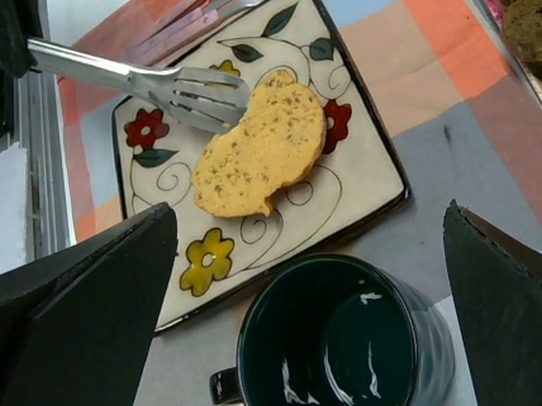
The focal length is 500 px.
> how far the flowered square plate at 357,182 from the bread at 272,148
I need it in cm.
6.1 cm.
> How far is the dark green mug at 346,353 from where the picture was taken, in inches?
11.3 in.
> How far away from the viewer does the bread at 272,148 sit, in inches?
13.0 in.
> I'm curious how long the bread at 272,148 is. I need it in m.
0.105 m.
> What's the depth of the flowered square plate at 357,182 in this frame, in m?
0.314 m.
